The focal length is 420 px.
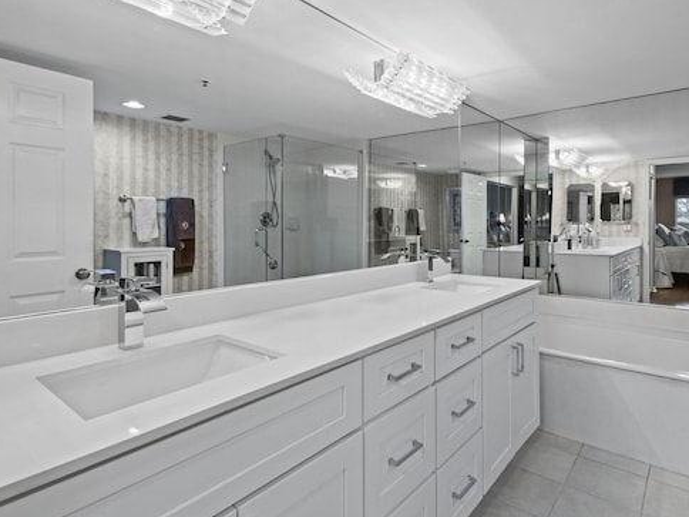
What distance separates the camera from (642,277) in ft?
10.4

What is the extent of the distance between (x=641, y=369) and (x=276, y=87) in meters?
2.39

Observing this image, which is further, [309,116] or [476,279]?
[476,279]

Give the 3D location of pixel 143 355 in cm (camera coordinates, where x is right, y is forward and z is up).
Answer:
(-53, 113, -25)

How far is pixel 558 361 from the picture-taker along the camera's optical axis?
260 cm

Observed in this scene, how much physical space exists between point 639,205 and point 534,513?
2.42 m

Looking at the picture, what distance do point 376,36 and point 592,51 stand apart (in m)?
1.18

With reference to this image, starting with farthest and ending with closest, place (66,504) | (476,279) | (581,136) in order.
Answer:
(581,136) → (476,279) → (66,504)

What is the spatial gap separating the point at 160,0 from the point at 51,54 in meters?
0.39

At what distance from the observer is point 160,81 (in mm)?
1239

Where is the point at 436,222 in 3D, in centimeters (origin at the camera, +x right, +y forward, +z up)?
(56, 258, 22)

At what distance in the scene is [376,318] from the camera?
5.11 feet

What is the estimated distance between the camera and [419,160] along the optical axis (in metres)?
2.45

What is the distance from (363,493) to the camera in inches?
46.0

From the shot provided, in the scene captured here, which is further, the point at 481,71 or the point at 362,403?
the point at 481,71

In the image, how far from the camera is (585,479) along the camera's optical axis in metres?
2.18

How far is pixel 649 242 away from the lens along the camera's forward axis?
3212mm

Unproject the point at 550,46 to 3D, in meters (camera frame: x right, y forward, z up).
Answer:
(1.05, 2.12, 1.09)

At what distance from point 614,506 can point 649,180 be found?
230 centimetres

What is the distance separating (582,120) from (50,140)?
3.47 metres

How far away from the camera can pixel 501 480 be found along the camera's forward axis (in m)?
2.17

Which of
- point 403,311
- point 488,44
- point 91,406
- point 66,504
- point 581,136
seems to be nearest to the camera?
point 66,504

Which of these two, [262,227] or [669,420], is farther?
[669,420]
